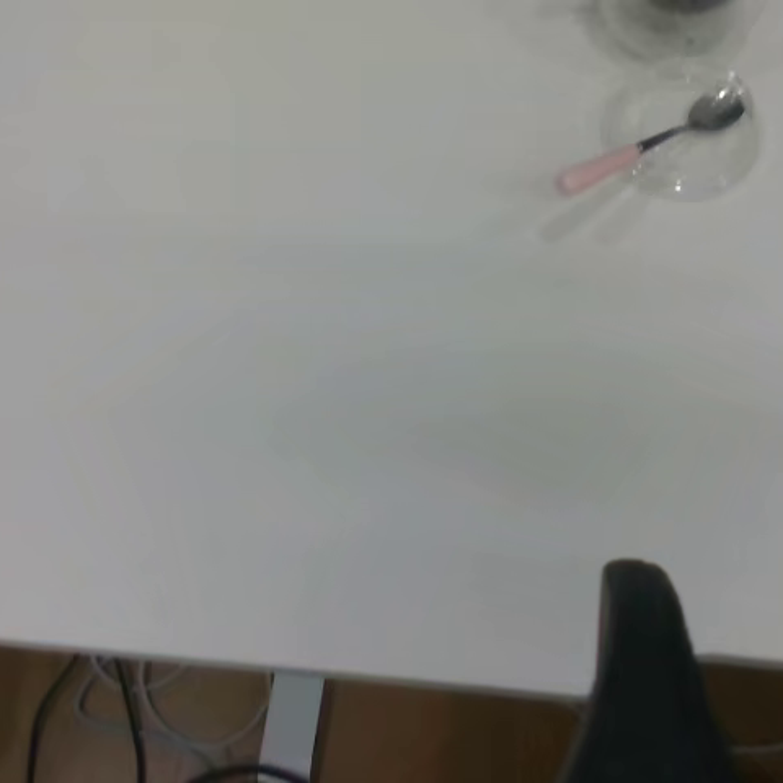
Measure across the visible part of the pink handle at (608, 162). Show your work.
True span ≈ 5.2 cm
Edge pixels: (558, 188), (638, 148)
Span in the image = √((638 - 558)² + (188 - 148)²) = 89 px
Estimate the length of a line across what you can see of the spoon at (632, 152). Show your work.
True span ≈ 12.3 cm
Edge pixels: (560, 189), (741, 98)
Span in the image = √((741 - 560)² + (189 - 98)²) = 203 px
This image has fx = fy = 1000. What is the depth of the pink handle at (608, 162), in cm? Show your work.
Depth = focal length · true span / span in the image = 1000 · 5.2 / 89 = 58.4 cm
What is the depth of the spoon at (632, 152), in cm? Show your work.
Depth = focal length · true span / span in the image = 1000 · 12.3 / 203 = 60.6 cm
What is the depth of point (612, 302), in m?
0.54
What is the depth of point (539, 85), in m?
0.60
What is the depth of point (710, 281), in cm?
54.1
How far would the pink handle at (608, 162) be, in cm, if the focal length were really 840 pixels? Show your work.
Depth = focal length · true span / span in the image = 840 · 5.2 / 89 = 49.1 cm
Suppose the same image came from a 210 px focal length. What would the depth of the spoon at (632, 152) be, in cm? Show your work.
Depth = focal length · true span / span in the image = 210 · 12.3 / 203 = 12.7 cm
